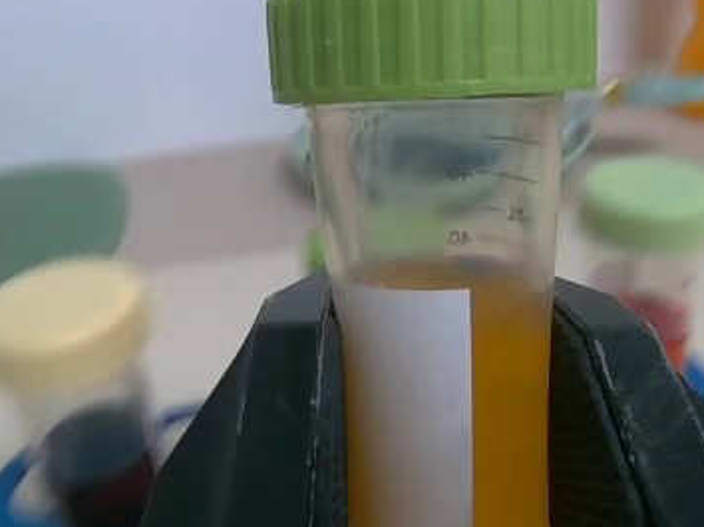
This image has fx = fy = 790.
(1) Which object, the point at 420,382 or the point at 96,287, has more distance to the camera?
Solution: the point at 96,287
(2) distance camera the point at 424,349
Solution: about 3.0 in
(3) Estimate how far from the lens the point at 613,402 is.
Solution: about 2.7 in
